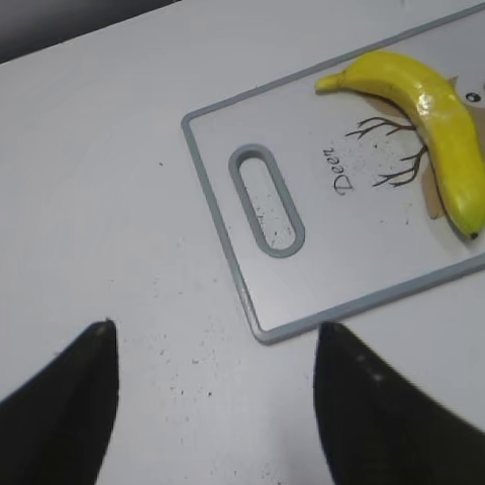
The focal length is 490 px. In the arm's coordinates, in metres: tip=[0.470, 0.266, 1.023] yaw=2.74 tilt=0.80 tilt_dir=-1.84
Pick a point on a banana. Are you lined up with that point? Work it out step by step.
Banana: at (393, 76)
Where the gripper would land if lowered vertically: (257, 426)
Offset right in the picture ≈ 0.119 m
Offset up in the picture ≈ 0.264 m
Picture right, in the arm's axes = (cos(yaw), sin(yaw)) = (cos(2.74), sin(2.74)) = (-0.920, 0.391)
Picture up, in the arm's axes = (-sin(yaw), cos(yaw)) = (-0.391, -0.920)
Move = offset right · picture right + offset up · picture up = 0.119 · (-0.920, 0.391) + 0.264 · (-0.391, -0.920) = (-0.213, -0.196) m
New position = tip + move = (0.470, 0.266) + (-0.213, -0.196) = (0.257, 0.070) m
Length of the move = √((-0.213)² + (-0.196)²) = 0.289 m
Lined up (within 0.02 m)? 0.289 ≥ 0.02, so no
